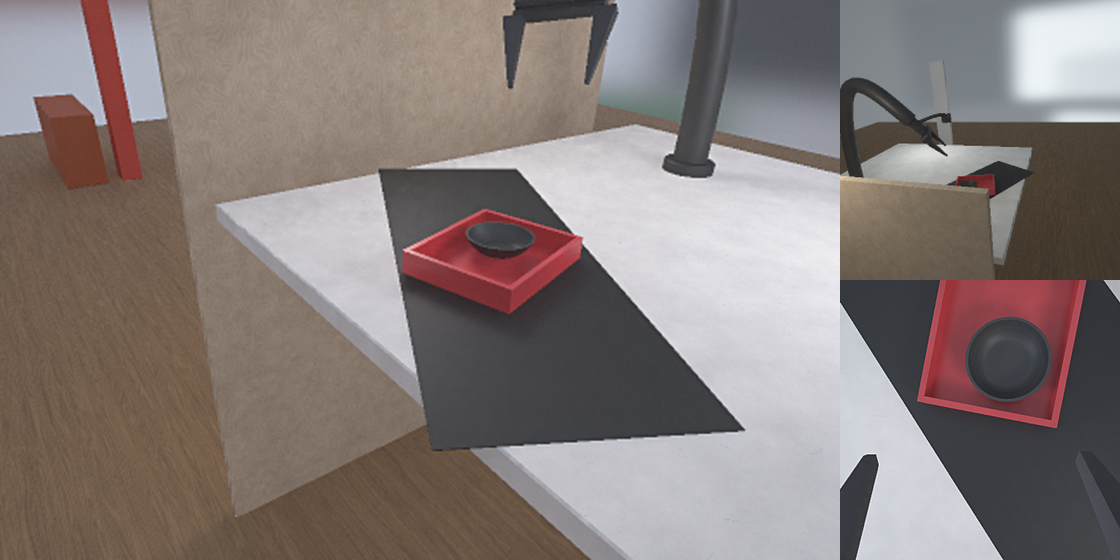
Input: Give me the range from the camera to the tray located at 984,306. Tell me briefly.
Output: The tray located at 984,306 appears at a camera distance of 32.9cm.
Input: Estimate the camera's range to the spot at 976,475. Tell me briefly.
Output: The spot at 976,475 sits 33.1cm from the camera.
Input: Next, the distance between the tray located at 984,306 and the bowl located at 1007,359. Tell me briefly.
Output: The distance separating the tray located at 984,306 and the bowl located at 1007,359 is roughly 6.6cm.
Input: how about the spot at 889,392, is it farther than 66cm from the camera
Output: No
